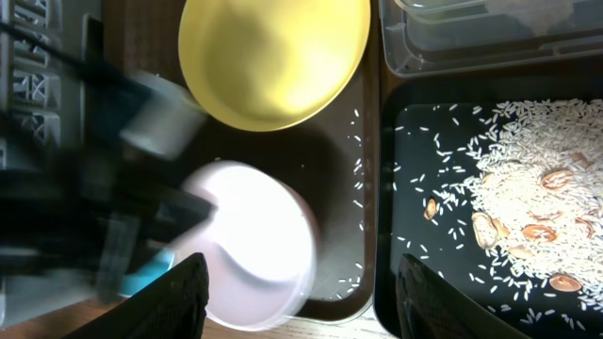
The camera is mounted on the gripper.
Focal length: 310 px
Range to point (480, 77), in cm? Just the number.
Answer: 23.2
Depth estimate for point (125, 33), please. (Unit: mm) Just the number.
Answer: 347
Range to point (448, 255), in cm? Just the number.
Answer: 24.1
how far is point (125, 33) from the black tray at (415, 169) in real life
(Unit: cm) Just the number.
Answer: 34.6
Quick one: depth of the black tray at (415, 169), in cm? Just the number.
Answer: 25.0
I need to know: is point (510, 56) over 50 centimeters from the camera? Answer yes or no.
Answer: no
